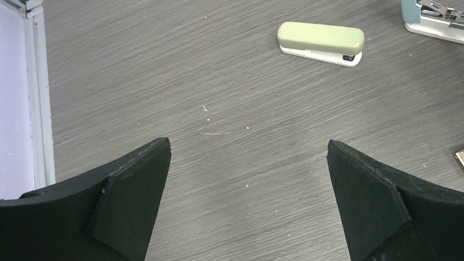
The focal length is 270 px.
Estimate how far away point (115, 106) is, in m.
0.405
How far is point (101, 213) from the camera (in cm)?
8.1
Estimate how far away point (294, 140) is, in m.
0.340
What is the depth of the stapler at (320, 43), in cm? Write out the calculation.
Physical size ≈ 10.1 cm
Edge pixels: (277, 38), (362, 48)
Size in pixels = √((362 − 277)² + (48 − 38)²) = 86 px
Depth = focal length × physical size / size in pixels = 270 × 10.1 / 86 = 31.7 cm
